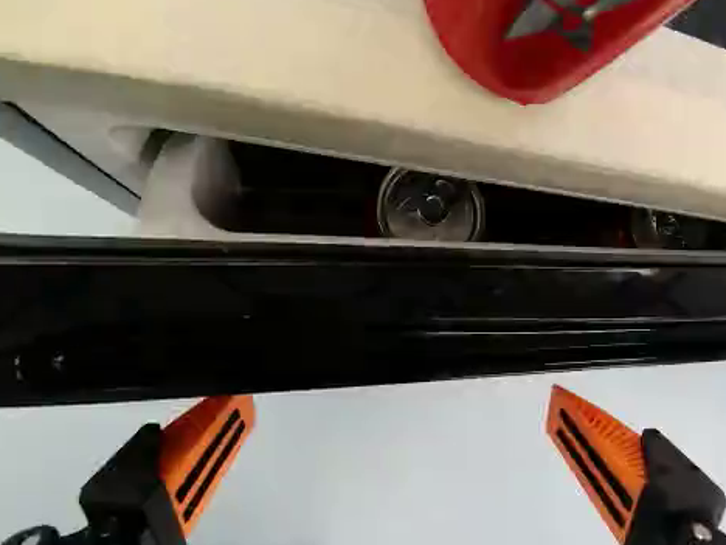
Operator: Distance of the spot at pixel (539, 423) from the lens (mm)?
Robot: 925
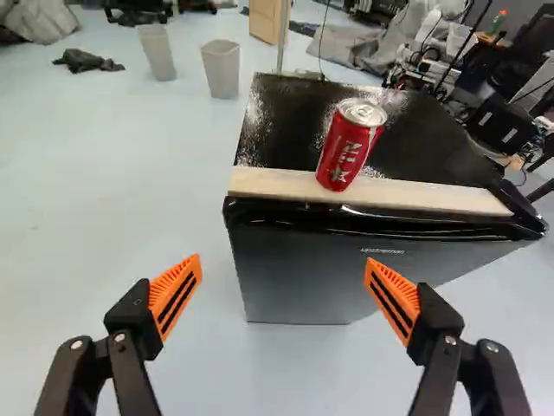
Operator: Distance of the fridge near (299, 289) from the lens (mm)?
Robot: 501
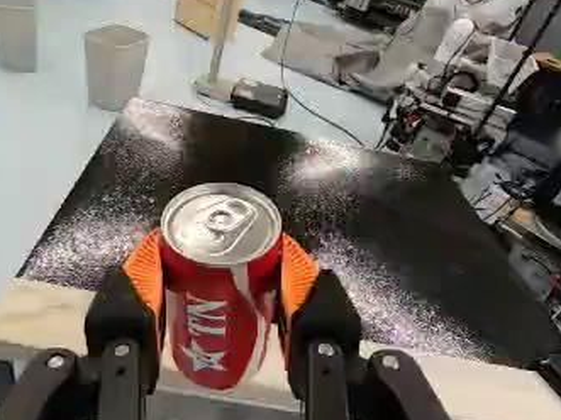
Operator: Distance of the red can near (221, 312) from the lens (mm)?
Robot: 193
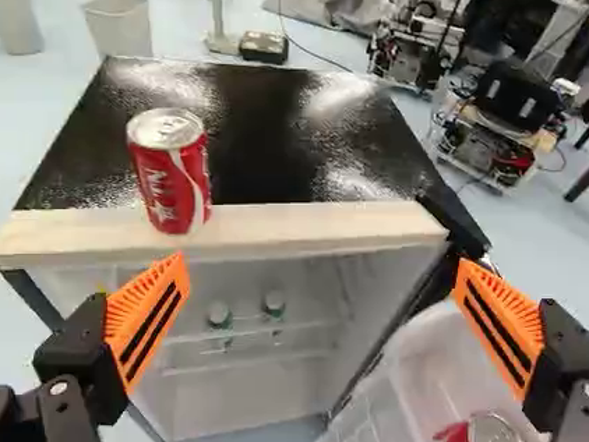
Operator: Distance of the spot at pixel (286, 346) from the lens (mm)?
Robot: 812
